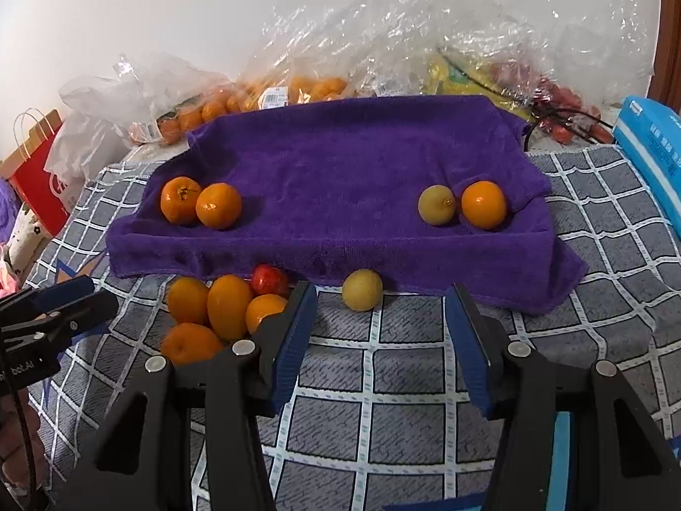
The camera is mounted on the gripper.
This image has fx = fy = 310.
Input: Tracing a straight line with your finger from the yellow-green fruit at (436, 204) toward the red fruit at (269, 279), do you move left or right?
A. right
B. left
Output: B. left
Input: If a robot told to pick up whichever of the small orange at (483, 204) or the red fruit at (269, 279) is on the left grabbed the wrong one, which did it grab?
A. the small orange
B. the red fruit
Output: A. the small orange
